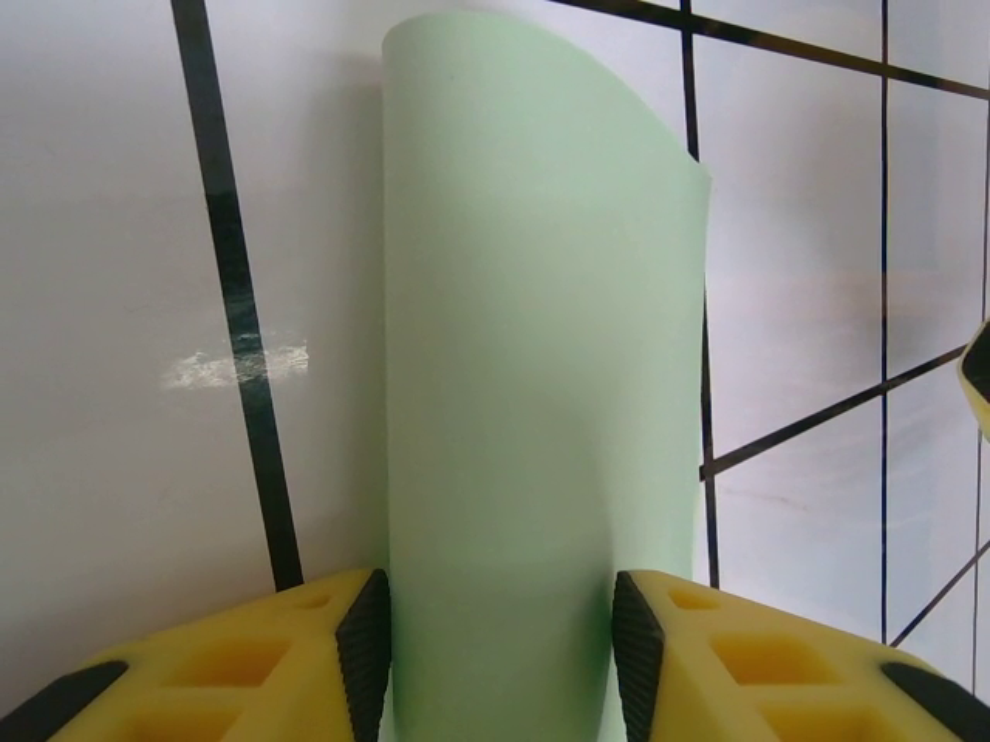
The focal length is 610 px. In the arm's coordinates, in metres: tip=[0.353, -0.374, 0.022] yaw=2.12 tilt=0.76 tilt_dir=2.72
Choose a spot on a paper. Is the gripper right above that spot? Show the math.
Paper: at (542, 342)
Spot straight below the gripper: (501, 597)
Error right in the picture ≈ 0.002 m
Error up in the picture ≈ 0.039 m
Picture right, in the arm's axes = (cos(yaw), sin(yaw)) = (cos(2.12), sin(2.12)) = (-0.522, 0.853)
Picture up, in the arm's axes = (-sin(yaw), cos(yaw)) = (-0.853, -0.522)
Move = error right * picture right + error up * picture up = 0.002 * (-0.522, 0.853) + 0.039 * (-0.853, -0.522) = (-0.034, -0.019) m
Goal = tip + move = (0.353, -0.374) + (-0.034, -0.019) = (0.319, -0.393) m
Distance to move = sqrt((-0.034)^2 + (-0.019)^2) = 0.039 m
Lined up (within 0.02 m)? 0.039 >= 0.02, so no
